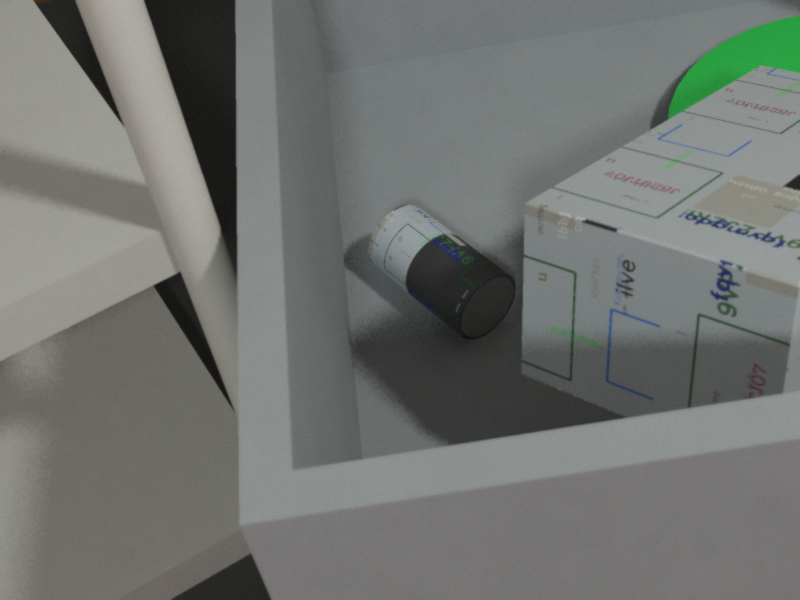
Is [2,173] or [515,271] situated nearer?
[2,173]

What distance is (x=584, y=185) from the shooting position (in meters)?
0.390

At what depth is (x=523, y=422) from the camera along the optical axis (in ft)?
1.570

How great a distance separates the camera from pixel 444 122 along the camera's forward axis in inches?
24.00

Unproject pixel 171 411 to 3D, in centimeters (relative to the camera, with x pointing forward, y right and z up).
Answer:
(48.9, -9.4, -4.6)

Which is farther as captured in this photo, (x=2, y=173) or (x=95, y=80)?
(x=95, y=80)

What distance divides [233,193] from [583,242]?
27.2 cm

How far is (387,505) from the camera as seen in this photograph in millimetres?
266

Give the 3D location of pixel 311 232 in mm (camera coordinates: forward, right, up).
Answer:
(414, -31, 24)

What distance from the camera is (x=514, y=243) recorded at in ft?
1.791

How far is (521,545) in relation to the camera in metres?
0.285

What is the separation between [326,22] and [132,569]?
315mm

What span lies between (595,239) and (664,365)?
0.147ft

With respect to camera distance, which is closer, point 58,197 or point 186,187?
point 186,187

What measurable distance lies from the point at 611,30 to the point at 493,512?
0.429 metres

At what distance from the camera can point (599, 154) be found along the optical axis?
1.898 feet

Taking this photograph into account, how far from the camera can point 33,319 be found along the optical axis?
0.334 meters
